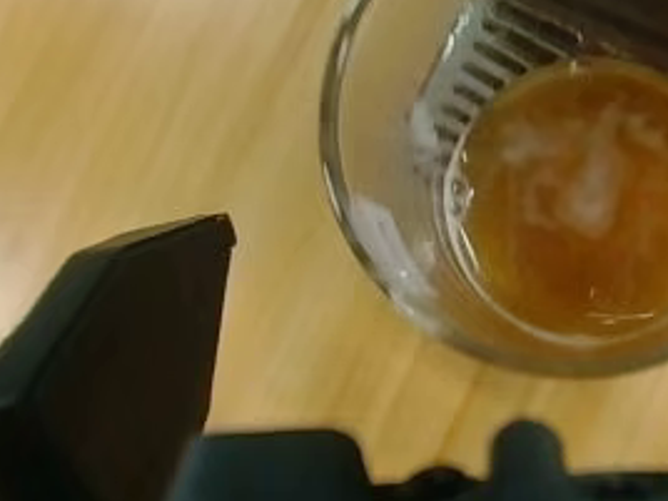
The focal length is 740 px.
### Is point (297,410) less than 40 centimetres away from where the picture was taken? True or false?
True.

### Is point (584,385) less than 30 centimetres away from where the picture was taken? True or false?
True.

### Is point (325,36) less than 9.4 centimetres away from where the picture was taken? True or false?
False.

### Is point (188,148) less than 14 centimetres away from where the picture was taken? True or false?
False.

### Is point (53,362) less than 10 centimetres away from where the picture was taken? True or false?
True.

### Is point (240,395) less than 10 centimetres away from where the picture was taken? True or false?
False.

